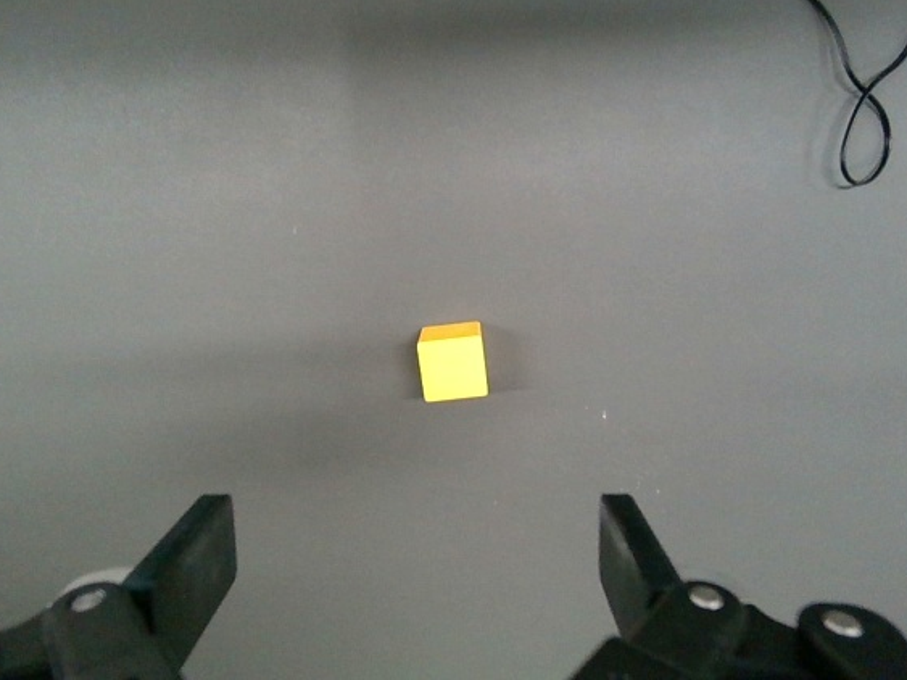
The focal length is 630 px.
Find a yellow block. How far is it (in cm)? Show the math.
Pixel: (450, 350)
Edge pixels: (419, 365), (484, 358)
Span in pixels = sqrt((484 - 419)^2 + (365 - 358)^2) = 65 px
Real span ≈ 5.1 cm
Depth = focal length * real span / span in pixels = 630 * 5.1 / 65 = 49.4 cm
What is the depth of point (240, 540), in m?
0.58
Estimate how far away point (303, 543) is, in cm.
57.6
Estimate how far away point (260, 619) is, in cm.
59.3
